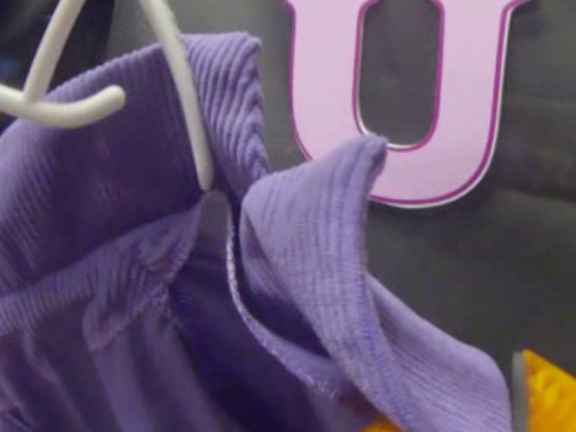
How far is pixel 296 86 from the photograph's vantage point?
0.528 metres

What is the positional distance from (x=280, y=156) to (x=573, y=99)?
340 millimetres

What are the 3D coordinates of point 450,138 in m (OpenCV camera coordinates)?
(0.153, -0.084, 0.415)

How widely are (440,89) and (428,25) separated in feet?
0.252

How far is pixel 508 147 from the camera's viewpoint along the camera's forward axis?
38.0 cm

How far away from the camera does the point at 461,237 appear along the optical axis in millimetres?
422

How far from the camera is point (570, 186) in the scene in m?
0.349

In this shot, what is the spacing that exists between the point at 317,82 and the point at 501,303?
333 millimetres

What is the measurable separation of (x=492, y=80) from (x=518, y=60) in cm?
3.3

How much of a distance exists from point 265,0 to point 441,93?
28.1 cm

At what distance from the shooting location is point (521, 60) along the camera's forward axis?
1.153ft

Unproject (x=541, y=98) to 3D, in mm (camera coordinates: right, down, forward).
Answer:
(217, -118, 348)

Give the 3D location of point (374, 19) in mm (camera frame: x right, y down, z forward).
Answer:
(78, -234, 448)

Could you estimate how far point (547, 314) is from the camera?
14.99 inches

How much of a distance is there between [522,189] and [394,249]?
147 mm

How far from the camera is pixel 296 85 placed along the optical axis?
52.7 cm

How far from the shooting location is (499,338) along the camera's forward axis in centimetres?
41.0

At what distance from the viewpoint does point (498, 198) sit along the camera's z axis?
39.6 centimetres
